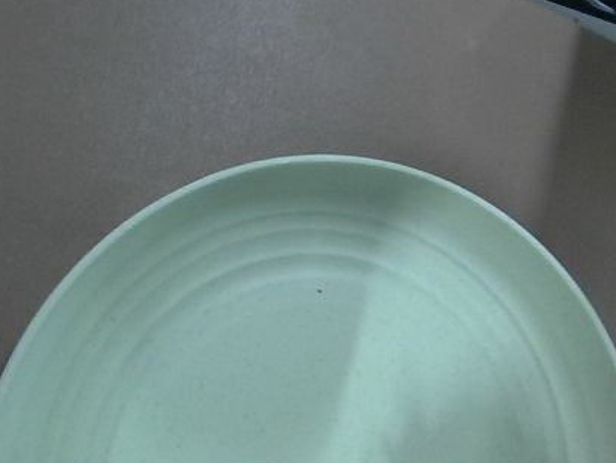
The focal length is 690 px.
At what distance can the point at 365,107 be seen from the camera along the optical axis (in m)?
0.27

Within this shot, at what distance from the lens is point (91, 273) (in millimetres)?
203

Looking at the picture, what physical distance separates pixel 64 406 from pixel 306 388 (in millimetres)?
83

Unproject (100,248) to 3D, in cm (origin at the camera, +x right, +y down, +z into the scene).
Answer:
(-6.2, 0.5, 20.3)

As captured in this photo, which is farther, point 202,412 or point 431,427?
point 431,427

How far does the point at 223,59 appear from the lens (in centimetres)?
25.7

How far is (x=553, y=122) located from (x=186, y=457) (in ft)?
0.66

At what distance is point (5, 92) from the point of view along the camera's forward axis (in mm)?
228

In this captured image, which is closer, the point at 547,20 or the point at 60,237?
the point at 60,237

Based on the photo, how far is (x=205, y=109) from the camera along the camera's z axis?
252mm

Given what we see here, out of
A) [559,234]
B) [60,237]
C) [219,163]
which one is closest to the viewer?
[60,237]

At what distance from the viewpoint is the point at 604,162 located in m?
0.31

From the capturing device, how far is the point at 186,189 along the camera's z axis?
21.5cm

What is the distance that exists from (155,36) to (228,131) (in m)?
0.04

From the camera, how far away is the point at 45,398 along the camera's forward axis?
201 mm

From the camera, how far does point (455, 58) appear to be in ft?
0.95

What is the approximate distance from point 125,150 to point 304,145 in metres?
0.07

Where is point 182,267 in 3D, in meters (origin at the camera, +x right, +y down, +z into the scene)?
(-0.041, 0.012, 0.227)

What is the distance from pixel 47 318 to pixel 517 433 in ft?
0.58

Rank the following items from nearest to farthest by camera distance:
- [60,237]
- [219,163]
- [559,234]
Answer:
[60,237], [219,163], [559,234]

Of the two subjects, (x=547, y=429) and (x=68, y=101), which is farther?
(x=547, y=429)

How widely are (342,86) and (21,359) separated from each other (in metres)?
0.15

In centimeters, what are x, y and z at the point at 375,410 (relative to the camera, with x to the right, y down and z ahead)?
(2.4, 6.5, 25.3)
